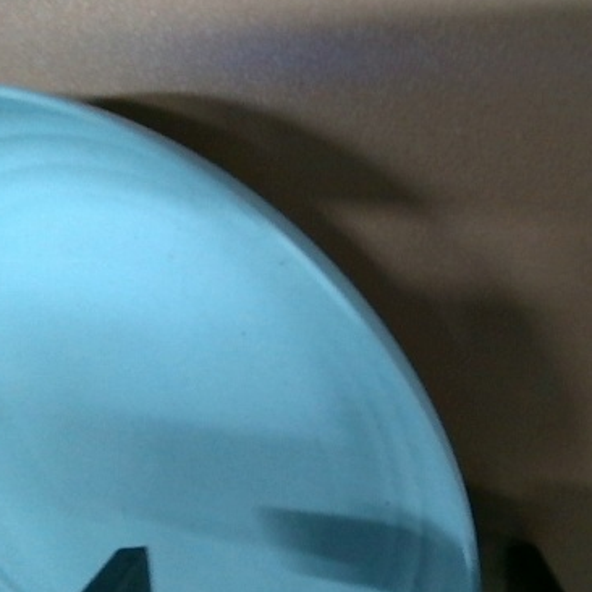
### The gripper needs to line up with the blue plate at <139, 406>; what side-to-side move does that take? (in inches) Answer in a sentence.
To line the gripper up with the blue plate at <139, 406>, it needs to move 2.0 in to the left.

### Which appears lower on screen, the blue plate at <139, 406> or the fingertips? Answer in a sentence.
In the frame, the fingertips appear lower than the blue plate at <139, 406>.

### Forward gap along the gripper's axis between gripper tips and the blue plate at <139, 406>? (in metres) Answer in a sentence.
Along the gripper's pointing direction, the blue plate at <139, 406> lies ahead of the fingertips by 0.008 m.

